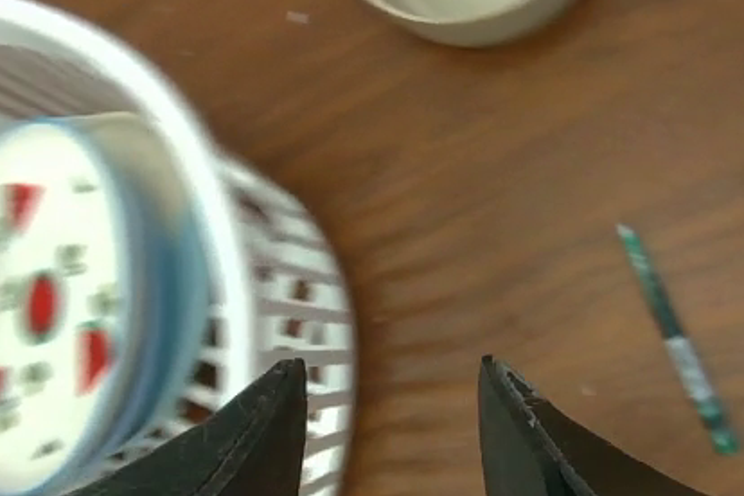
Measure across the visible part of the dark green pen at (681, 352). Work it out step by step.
Real size: about 12.1 cm
Edge pixels: (620, 225), (730, 452)
Size in the image = sqrt((730 - 620)^2 + (452 - 225)^2) = 252 px
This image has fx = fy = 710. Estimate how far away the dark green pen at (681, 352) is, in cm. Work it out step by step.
Depth = focal length * real size / size in the image = 710 * 12.1 / 252 = 34.1 cm
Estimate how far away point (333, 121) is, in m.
0.424
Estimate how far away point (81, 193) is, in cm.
37.3
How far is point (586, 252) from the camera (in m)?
0.368
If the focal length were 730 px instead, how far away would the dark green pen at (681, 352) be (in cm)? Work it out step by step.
Depth = focal length * real size / size in the image = 730 * 12.1 / 252 = 35.1 cm
